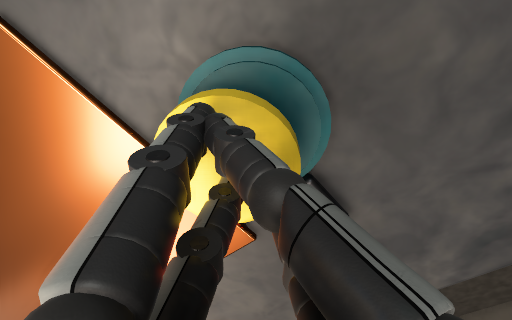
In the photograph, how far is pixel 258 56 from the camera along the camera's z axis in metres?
0.169

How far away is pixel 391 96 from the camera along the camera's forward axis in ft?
0.599

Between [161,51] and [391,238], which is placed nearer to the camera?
[161,51]

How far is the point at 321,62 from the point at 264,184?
0.430 ft

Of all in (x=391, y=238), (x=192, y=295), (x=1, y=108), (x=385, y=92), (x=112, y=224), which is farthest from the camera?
(x=391, y=238)

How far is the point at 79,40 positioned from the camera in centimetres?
18.0

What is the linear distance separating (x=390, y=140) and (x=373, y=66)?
59mm

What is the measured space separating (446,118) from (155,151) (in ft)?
0.654

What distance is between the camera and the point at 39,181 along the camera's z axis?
24.0 centimetres

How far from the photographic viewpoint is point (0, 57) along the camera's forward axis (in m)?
0.183

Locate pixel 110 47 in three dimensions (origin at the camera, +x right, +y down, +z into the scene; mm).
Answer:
(-100, -78, 181)

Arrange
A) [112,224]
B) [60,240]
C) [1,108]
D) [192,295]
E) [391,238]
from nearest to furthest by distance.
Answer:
1. [112,224]
2. [192,295]
3. [1,108]
4. [391,238]
5. [60,240]

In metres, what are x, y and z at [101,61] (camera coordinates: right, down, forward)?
(-0.110, -0.070, 0.186)

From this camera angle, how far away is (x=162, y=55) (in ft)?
0.594

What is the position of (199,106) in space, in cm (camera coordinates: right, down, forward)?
(-2.7, -2.6, 12.7)

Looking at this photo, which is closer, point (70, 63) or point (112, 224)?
point (112, 224)

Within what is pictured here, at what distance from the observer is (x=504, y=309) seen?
147.0 centimetres

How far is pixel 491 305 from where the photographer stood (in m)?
1.509

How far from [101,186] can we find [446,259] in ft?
1.105

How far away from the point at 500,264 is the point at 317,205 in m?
0.311

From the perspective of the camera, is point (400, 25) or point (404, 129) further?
point (404, 129)

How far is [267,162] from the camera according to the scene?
0.268 feet

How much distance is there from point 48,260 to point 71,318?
34.8 cm
